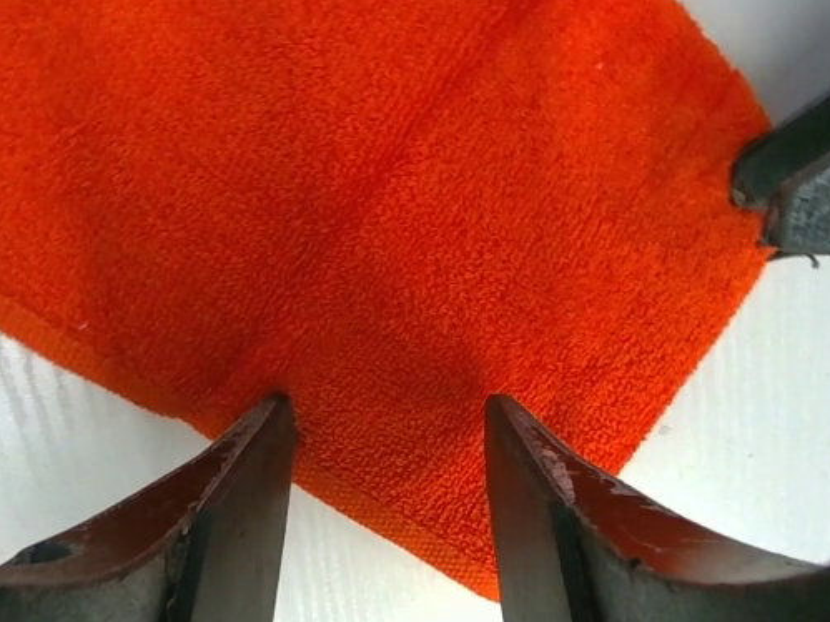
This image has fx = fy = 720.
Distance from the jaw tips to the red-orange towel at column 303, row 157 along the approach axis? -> 2.7 centimeters.
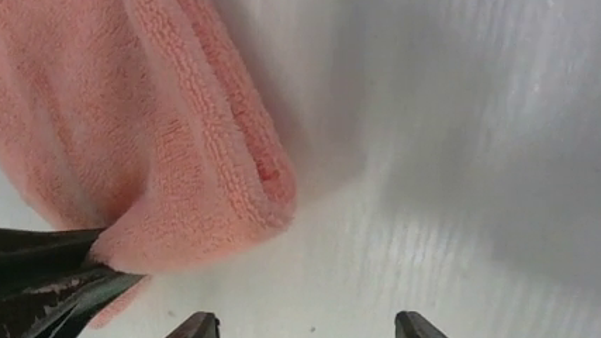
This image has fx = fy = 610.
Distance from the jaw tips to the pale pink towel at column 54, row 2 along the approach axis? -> 10.7 centimeters.
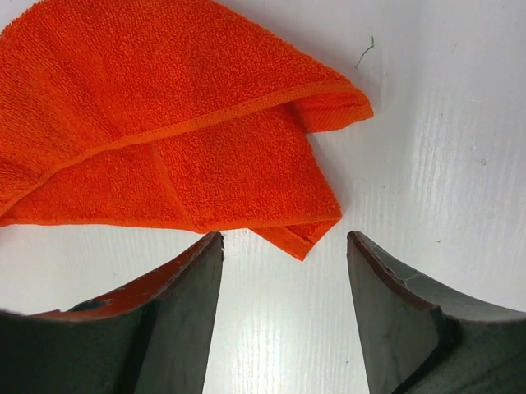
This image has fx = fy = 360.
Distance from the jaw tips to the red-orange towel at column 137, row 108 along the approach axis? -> 7.7 centimeters.
